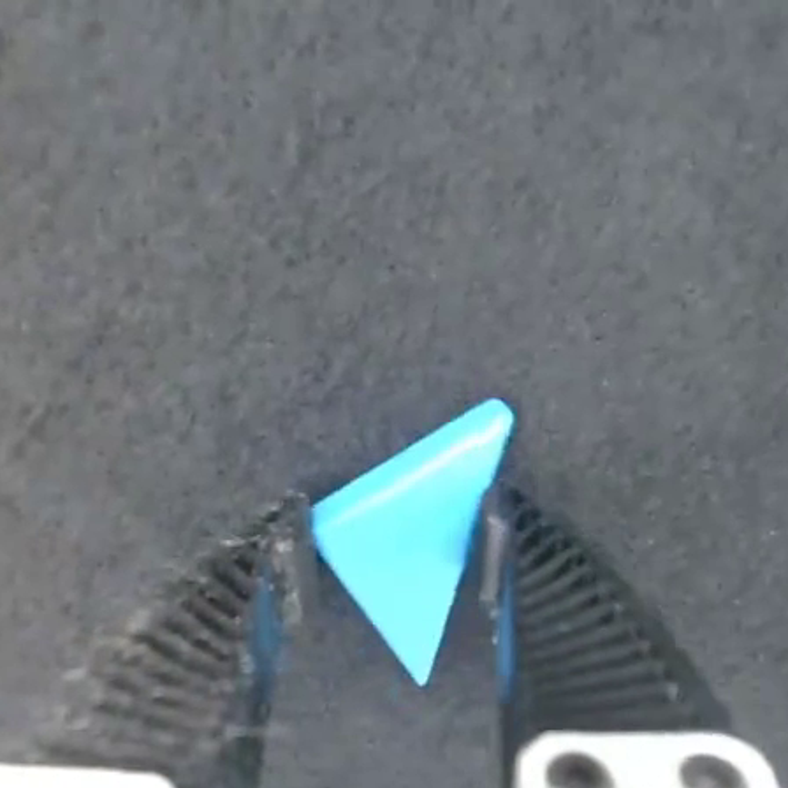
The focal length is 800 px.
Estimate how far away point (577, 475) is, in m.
0.128
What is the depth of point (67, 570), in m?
0.122
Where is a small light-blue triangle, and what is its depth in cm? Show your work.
Location: (414, 528)
Edges: (327, 498), (468, 545)
Apparent span = √((468 - 327)² + (545 - 498)²) = 149 px
Real span ≈ 2.3 cm
Distance from the camera = focal length · real span / apparent span = 800 · 2.3 / 149 = 12.3 cm
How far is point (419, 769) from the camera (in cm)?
14.4
